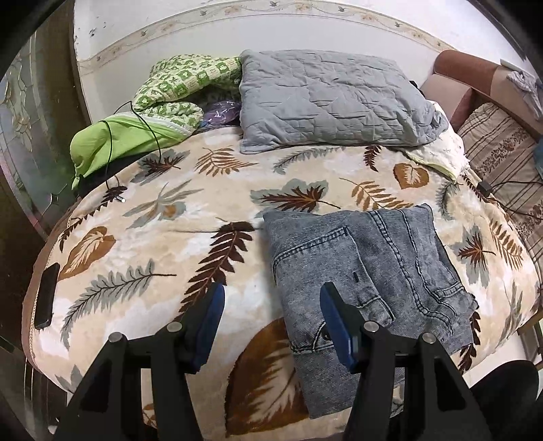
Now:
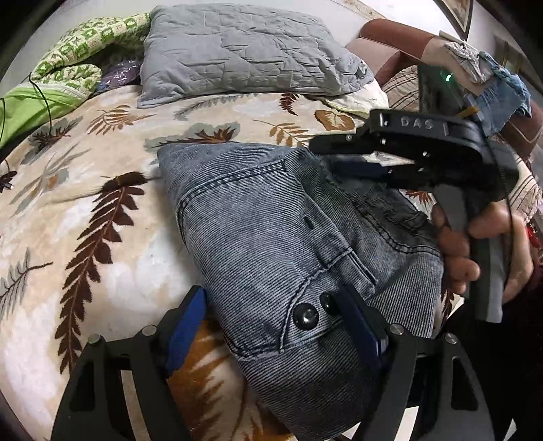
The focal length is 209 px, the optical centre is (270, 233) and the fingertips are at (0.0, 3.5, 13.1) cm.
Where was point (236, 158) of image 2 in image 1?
[312, 231]
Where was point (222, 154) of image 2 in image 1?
[303, 228]
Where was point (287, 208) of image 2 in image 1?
[342, 265]
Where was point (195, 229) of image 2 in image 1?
[280, 279]
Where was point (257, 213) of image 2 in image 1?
[318, 271]
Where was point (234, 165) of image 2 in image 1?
[310, 236]
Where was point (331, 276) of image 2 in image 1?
[364, 310]
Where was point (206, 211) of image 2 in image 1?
[287, 269]
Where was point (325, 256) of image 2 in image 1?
[362, 299]
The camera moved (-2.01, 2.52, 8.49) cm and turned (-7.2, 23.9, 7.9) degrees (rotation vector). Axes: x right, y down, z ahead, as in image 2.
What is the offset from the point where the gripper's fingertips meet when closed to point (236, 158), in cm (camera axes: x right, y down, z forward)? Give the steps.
Same point in image 1: (312, 231)
Lens distortion: too large to triangulate
Estimated depth ≈ 14.6 cm
Right of the camera ≈ -2.5 cm
Down from the camera ≈ -5.6 cm
Offset = (right, down, depth) − fingertips = (-2.5, -5.6, 14.6) − (0.0, 3.5, 13.1) = (-2.5, -9.1, 1.5) cm
If I closed now, would that point be between the fingertips? no
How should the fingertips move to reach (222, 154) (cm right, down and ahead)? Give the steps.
Same point in image 1: (303, 228)
Lens distortion: too large to triangulate
Estimated depth ≈ 14.7 cm
Right of the camera ≈ -3.6 cm
Down from the camera ≈ -6.0 cm
Offset = (right, down, depth) − fingertips = (-3.6, -6.0, 14.7) − (0.0, 3.5, 13.1) = (-3.6, -9.5, 1.6) cm
If I closed now, would that point be between the fingertips? no
